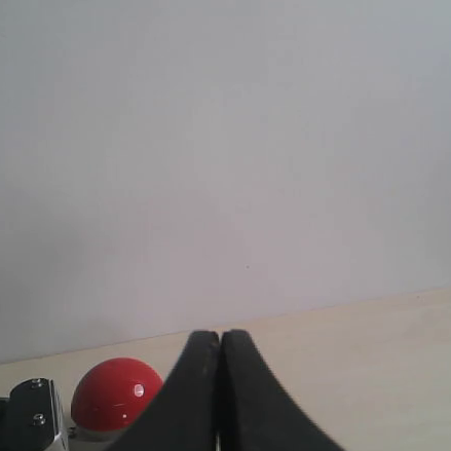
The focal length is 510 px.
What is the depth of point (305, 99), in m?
0.609
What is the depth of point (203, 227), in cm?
65.3
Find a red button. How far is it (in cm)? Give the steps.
Position in the image: (115, 392)
Opposite edges: (82, 427), (141, 362)
Apparent size = sqrt((141 - 82)^2 + (427 - 362)^2) = 88 px
Real size ≈ 8.0 cm
Distance = focal length * real size / apparent size = 510 * 8.0 / 88 = 46.4 cm
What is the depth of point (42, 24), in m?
0.555
